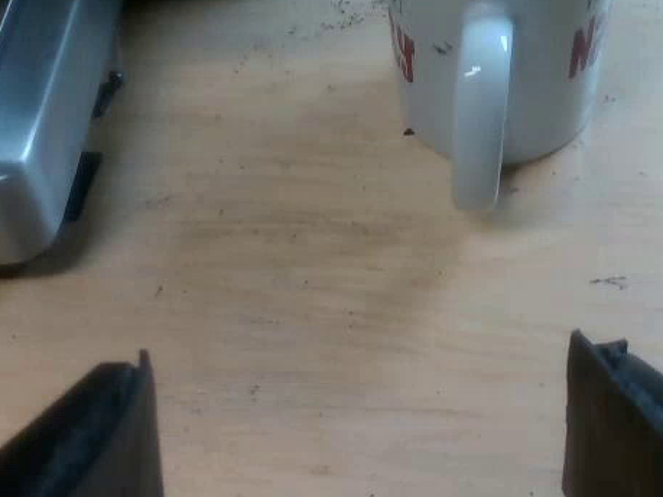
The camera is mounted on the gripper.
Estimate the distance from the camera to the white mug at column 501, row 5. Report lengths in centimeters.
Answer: The white mug at column 501, row 5 sits about 27.6cm away.
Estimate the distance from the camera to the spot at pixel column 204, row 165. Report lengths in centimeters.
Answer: The spot at pixel column 204, row 165 sits about 36.9cm away.
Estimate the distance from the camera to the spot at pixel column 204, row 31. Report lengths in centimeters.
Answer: The spot at pixel column 204, row 31 sits about 41.8cm away.
